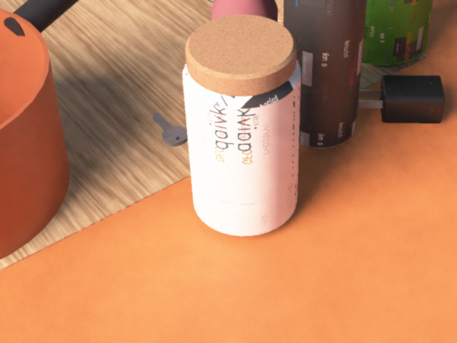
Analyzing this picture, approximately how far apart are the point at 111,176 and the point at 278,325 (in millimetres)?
169

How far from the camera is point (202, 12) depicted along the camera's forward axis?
0.738 m

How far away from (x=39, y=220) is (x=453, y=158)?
28.3cm

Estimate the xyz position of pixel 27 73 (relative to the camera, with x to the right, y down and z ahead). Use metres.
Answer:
(-0.140, -0.068, 0.595)

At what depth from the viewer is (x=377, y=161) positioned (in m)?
0.593

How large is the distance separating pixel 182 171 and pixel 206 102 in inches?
4.92

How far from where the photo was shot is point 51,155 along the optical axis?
21.27 inches

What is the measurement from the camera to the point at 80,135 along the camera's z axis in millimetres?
622

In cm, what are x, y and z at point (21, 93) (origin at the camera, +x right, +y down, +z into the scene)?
(-14.9, -5.6, 61.5)

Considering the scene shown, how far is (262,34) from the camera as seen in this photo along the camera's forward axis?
1.590 ft

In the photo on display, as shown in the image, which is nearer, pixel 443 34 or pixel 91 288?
pixel 91 288

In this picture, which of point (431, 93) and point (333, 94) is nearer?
point (333, 94)

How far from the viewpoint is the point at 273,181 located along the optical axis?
1.681 feet

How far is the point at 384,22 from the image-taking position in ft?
2.087

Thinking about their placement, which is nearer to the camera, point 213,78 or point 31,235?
point 213,78

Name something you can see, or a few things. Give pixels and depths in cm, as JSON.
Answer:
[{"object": "key", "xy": [171, 132], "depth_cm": 61.6}, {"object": "jar", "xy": [243, 123], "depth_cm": 47.5}]

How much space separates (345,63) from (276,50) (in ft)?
0.301

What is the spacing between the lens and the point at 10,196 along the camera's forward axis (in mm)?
513
